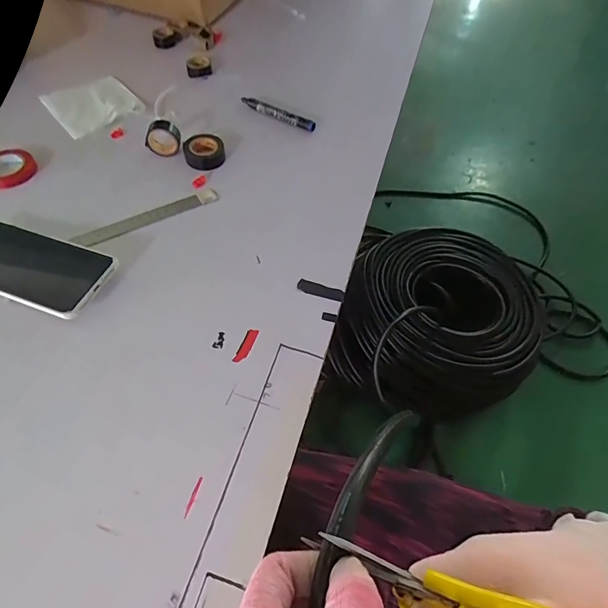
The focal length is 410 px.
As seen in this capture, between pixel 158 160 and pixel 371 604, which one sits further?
pixel 158 160

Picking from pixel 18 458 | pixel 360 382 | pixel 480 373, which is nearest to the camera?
pixel 18 458

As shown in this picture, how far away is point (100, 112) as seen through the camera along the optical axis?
57.5cm

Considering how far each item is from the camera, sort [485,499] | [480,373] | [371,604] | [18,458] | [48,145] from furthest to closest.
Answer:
[480,373] → [48,145] → [18,458] → [485,499] → [371,604]

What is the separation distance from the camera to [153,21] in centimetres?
73.8

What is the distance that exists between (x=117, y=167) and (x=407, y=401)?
83.2 centimetres

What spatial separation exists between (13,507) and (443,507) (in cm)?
47.6

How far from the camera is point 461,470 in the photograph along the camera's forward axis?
1015 mm

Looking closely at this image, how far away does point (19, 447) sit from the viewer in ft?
1.62

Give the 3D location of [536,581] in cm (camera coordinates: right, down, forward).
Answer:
(12.5, 14.9, 21.9)

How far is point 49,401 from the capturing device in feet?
1.72

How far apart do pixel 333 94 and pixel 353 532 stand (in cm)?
117.7

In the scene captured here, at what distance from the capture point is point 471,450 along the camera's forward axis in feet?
3.31

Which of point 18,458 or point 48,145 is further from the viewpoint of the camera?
point 48,145

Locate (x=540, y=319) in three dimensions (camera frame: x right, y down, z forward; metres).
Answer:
(0.728, 0.048, 1.251)

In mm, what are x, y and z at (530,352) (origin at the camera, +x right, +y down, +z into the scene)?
(582, 123, 1043)

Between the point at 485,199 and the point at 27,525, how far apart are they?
1767 millimetres

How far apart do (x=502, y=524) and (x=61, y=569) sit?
1.555 feet

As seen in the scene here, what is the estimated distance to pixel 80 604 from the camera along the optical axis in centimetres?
43.9

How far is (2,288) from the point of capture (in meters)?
0.40

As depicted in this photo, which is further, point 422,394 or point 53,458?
point 422,394

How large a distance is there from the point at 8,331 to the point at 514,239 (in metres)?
1.55

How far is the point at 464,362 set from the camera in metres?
0.97
